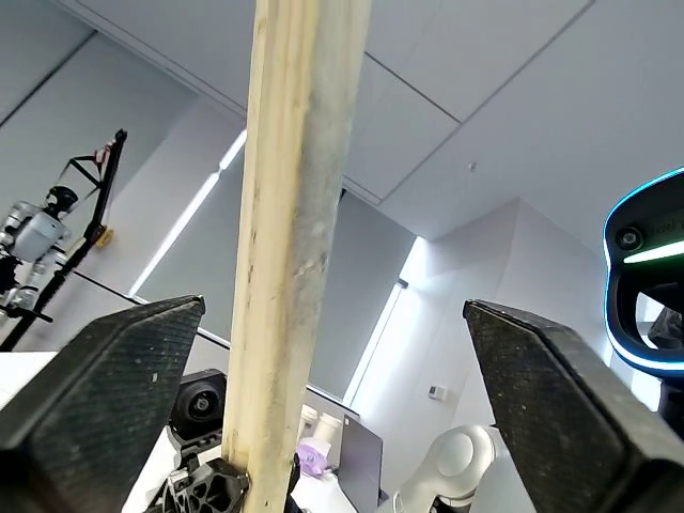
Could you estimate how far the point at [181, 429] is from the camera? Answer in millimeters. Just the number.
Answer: 202
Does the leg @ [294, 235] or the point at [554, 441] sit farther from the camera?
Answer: leg @ [294, 235]
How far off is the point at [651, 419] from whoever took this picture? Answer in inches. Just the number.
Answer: 1.9
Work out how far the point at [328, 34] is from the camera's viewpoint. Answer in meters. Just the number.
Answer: 0.071
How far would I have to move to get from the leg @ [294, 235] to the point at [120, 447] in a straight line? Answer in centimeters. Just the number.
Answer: 5.7
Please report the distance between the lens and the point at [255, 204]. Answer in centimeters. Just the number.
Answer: 8.6
